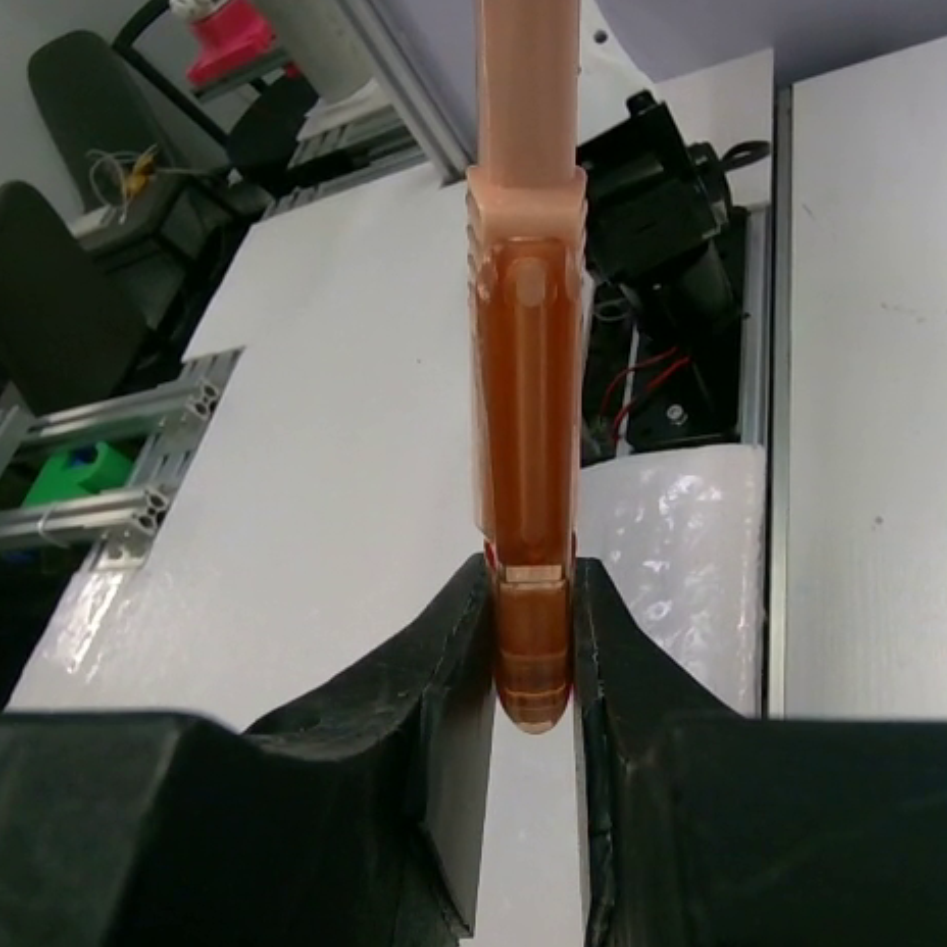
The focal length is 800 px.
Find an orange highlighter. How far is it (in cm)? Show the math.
Pixel: (529, 182)
Edges: (474, 360), (580, 360)
Size in the image = 580 − 474 = 106 px
Physical size ≈ 1.2 cm
Depth = focal length × physical size / size in the image = 800 × 1.2 / 106 = 9.1 cm
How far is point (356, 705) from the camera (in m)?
0.080
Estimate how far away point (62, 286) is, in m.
1.699
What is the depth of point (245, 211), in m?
2.719
